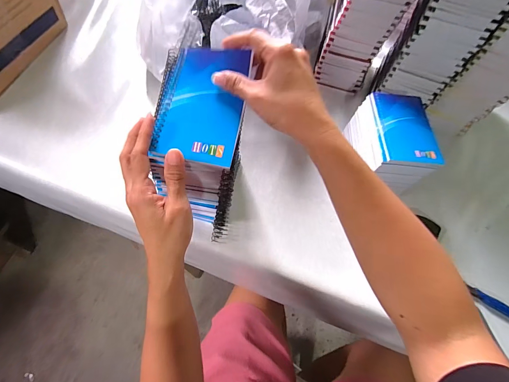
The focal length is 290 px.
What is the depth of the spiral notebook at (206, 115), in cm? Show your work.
Opposite edges: (211, 48), (190, 161)
Physical size ≈ 11.9 cm
Size in the image = √((211 - 190)² + (161 - 48)²) = 115 px
Distance = focal length × physical size / size in the image = 290 × 11.9 / 115 = 30.0 cm
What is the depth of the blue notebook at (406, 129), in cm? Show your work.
Opposite edges: (369, 96), (443, 164)
Physical size ≈ 14.9 cm
Size in the image = √((443 - 369)² + (164 - 96)²) = 100 px
Distance = focal length × physical size / size in the image = 290 × 14.9 / 100 = 43.2 cm
